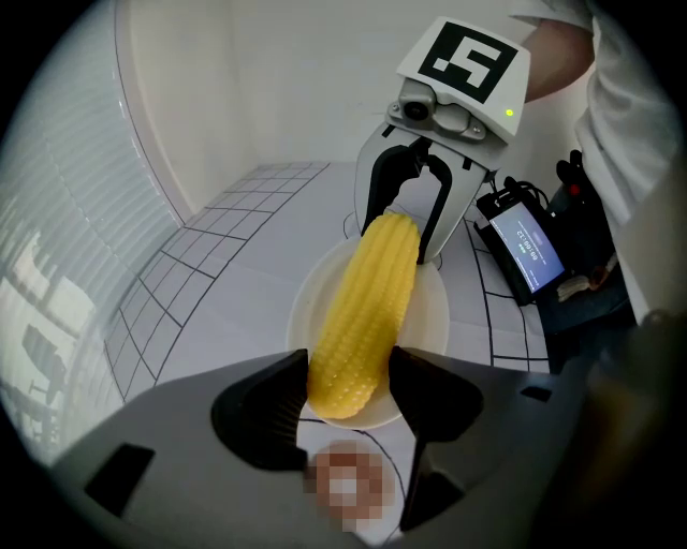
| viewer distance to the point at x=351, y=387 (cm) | 6.8 |
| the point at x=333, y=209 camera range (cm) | 23.2 |
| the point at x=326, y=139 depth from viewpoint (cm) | 33.4 |
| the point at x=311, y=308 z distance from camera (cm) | 13.0 |
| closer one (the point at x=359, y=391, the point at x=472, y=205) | point at x=359, y=391 |
